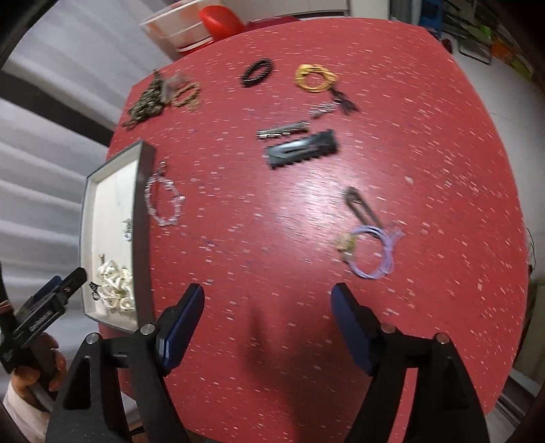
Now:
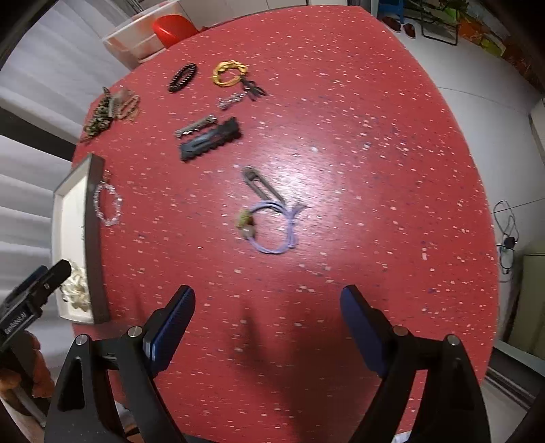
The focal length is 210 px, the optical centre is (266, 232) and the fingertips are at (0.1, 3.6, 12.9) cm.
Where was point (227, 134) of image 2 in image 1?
[326, 146]
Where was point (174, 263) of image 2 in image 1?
[255, 279]
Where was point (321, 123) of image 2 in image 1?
[412, 152]
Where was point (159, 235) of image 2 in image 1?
[236, 246]
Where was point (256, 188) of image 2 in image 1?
[355, 210]
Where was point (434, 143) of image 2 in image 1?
[494, 185]
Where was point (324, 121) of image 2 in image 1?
[414, 151]
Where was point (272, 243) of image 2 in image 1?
[368, 267]
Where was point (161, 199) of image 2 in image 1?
[241, 206]
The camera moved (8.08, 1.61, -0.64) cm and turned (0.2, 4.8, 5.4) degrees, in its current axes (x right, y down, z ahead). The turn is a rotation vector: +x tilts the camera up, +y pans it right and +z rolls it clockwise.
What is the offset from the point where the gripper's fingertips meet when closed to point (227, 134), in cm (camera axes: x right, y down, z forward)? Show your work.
Match in image 1: (326, 146)
Lens distortion: too large to triangulate
Depth: about 21.6 cm
Right of the camera: about -4.4 cm
Down from the camera: about -11.1 cm
Offset = (right, down, depth) - fingertips = (-4.4, -11.1, 21.6) - (0.1, 3.6, 12.9) = (-4.5, -14.7, 8.7) cm
If I closed now, would that point be between the fingertips? no
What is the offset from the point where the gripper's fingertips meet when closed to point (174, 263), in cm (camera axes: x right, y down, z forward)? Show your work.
Match in image 1: (255, 279)
Lens distortion: too large to triangulate
Depth: about 22.4 cm
Right of the camera: about -10.7 cm
Down from the camera: about 3.6 cm
Offset = (right, down, depth) - fingertips = (-10.7, 3.6, 22.4) - (0.1, 3.6, 12.9) = (-10.8, 0.0, 9.5) cm
If I closed now, would that point be between the fingertips? no
